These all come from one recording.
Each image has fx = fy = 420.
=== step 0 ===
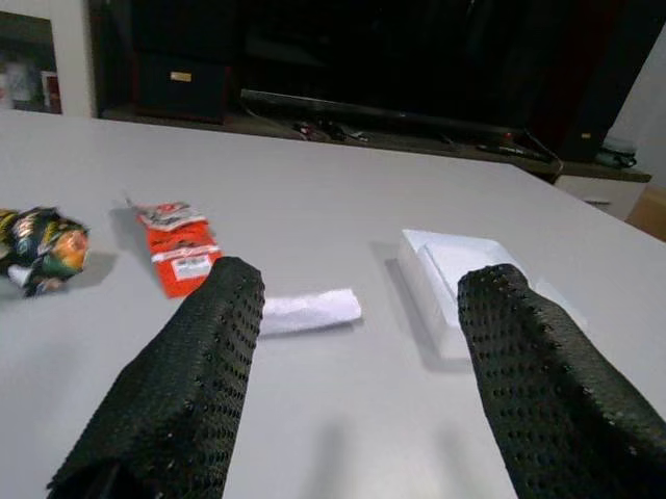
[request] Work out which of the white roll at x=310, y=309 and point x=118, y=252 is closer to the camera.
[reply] The white roll at x=310, y=309.
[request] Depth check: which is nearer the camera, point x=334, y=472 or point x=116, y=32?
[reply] Point x=334, y=472.
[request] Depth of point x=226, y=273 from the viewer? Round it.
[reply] Around 9 cm.
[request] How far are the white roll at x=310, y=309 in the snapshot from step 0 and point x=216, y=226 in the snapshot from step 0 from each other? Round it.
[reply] Around 16 cm.
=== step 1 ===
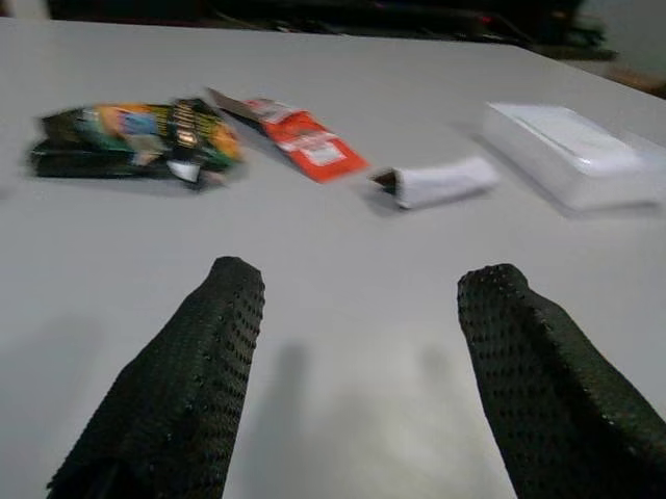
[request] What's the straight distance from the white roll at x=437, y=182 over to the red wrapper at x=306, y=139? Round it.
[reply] Around 11 cm.
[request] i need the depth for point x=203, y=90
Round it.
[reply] Around 41 cm.
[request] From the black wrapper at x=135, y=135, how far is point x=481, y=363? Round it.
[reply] Around 23 cm.
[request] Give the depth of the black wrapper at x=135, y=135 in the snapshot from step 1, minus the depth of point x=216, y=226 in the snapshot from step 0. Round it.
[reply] -15 cm.
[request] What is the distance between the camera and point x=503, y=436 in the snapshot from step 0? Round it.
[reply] Around 8 cm.
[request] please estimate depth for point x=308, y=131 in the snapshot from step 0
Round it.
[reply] Around 117 cm.
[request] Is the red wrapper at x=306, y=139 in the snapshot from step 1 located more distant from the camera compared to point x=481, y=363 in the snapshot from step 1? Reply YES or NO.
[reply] YES.
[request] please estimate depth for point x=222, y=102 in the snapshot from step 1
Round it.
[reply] Around 36 cm.
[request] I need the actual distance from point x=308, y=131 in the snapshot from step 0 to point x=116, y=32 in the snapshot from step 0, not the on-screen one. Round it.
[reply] Around 51 cm.
